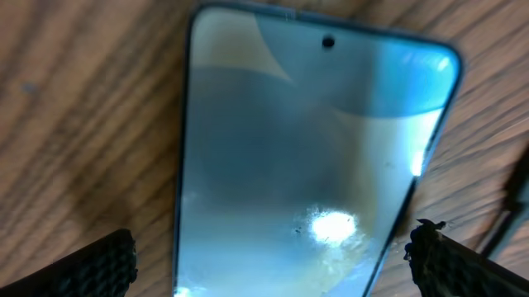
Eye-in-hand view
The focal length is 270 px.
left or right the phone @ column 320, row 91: Right.
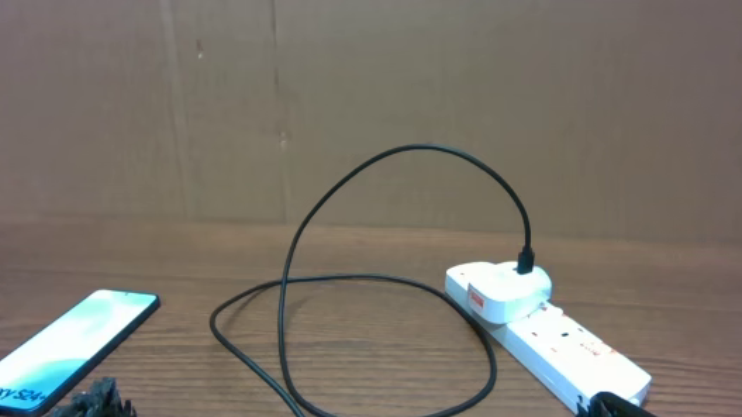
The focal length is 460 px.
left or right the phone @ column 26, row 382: Left.
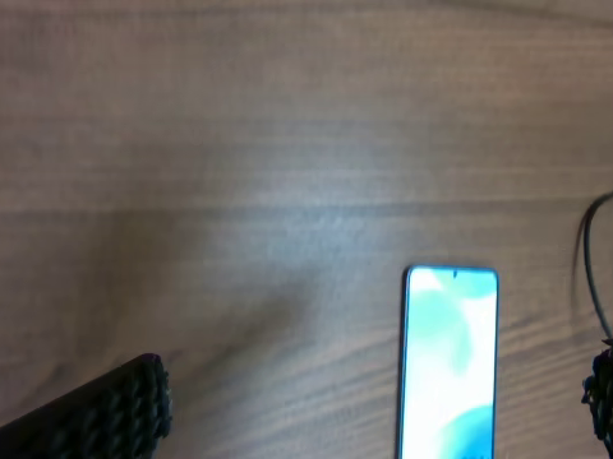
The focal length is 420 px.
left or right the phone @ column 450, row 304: Right.
